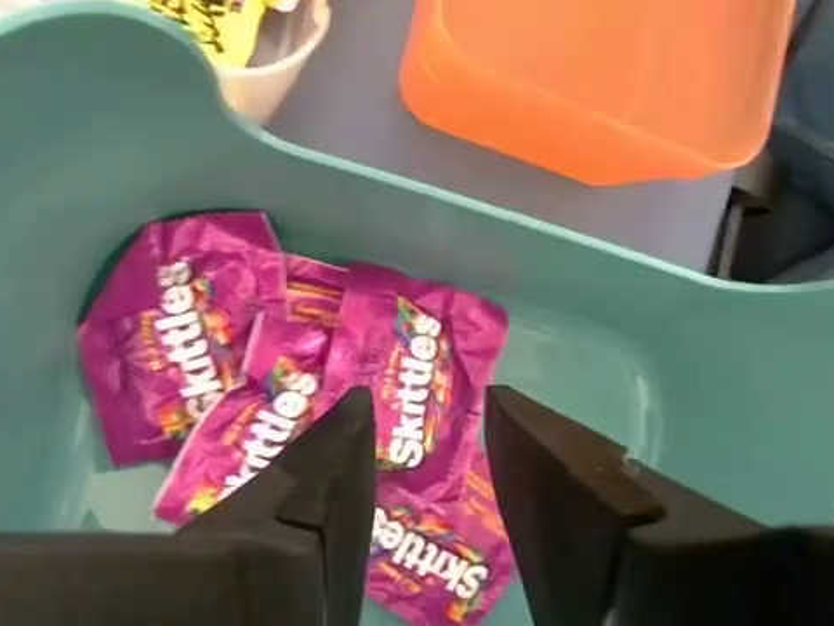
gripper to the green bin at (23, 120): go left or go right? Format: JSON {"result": "left"}
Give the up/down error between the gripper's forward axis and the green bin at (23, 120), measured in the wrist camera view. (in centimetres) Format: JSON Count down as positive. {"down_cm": -5.4}
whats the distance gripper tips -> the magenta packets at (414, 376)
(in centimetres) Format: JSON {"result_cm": 11.2}
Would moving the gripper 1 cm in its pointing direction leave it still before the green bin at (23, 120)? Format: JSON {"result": true}
